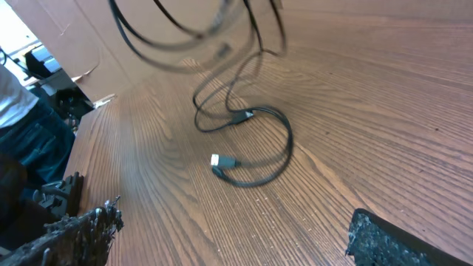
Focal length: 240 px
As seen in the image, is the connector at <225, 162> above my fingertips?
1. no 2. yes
2
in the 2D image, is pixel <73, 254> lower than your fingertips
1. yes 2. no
1
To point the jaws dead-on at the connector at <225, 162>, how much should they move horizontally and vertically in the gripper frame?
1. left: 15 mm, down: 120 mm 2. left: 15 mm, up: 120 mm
1
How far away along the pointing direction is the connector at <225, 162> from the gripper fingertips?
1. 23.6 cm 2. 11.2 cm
1
